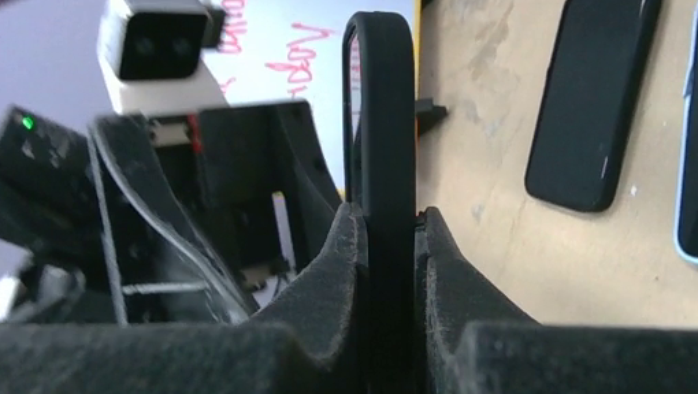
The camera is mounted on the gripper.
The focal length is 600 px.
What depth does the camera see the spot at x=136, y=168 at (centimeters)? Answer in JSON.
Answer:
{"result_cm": 25.9}
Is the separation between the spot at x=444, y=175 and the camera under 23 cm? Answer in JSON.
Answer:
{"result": false}
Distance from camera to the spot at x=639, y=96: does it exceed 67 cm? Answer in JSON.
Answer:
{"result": false}
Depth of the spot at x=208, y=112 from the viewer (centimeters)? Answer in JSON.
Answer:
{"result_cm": 29.7}
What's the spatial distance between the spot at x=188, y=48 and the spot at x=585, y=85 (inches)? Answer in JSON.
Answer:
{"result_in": 9.7}
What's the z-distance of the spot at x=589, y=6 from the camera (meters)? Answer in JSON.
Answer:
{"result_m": 0.380}
